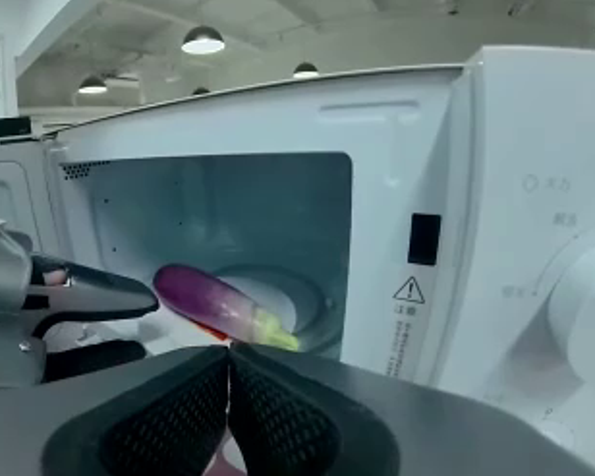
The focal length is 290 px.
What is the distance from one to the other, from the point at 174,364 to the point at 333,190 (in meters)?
0.344

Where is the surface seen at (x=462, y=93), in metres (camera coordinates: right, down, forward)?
(0.058, -0.046, 0.090)

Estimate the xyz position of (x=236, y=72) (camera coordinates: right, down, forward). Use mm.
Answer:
(-1155, -3403, 5356)

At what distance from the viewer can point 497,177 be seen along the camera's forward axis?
0.079 meters

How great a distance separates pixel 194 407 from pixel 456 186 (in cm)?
11.6

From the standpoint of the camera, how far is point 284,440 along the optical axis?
3.17 inches

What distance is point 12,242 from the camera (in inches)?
4.55

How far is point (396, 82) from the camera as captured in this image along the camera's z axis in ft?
0.351

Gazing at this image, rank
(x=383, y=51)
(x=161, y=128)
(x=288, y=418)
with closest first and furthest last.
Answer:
(x=288, y=418) < (x=161, y=128) < (x=383, y=51)

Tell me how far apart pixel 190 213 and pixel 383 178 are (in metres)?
0.400

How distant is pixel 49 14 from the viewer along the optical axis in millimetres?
1446

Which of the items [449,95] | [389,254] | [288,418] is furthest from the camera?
[389,254]

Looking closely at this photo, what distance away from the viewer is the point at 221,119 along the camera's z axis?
0.464 feet

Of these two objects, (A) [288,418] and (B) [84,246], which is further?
(B) [84,246]

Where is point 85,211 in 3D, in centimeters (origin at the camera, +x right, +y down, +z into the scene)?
(-23.1, -2.4, 26.8)

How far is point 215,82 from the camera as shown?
17.363ft

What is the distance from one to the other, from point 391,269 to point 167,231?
0.379 m

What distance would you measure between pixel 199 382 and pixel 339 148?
0.105m

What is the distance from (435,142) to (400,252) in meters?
0.048

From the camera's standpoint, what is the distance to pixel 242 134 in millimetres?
140

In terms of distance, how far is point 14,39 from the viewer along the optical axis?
1.724 m

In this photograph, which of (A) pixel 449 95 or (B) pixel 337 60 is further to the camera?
(B) pixel 337 60

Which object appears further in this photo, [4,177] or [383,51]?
[383,51]
